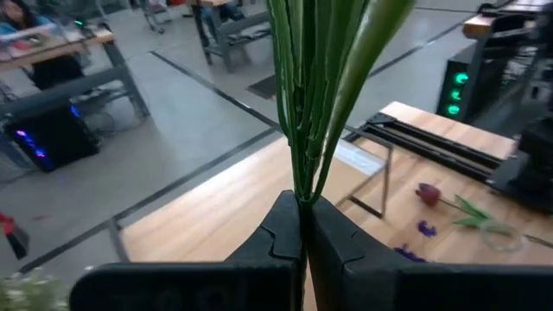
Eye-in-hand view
Tell me the distance between point (x=107, y=59) and point (x=181, y=192). (Unit: meters)
Answer:
1.87 m
distance camera point (x=256, y=63)
(Unit: meters)
Answer:
3.58 m
how far is it point (x=101, y=252) to point (x=242, y=269)
(Unit: meters)
Answer:
2.00 m
Please tell me the depth of point (x=181, y=192) as seen from the camera. (Unit: meters)
Answer:
1.94 m
Find the difference in distance from the camera, point (x=432, y=94) versus point (x=242, y=269). (Unit: meters)
Answer:
2.44 m
what depth is point (x=107, y=59) at
(Unit: meters)
Answer:
2.83 m
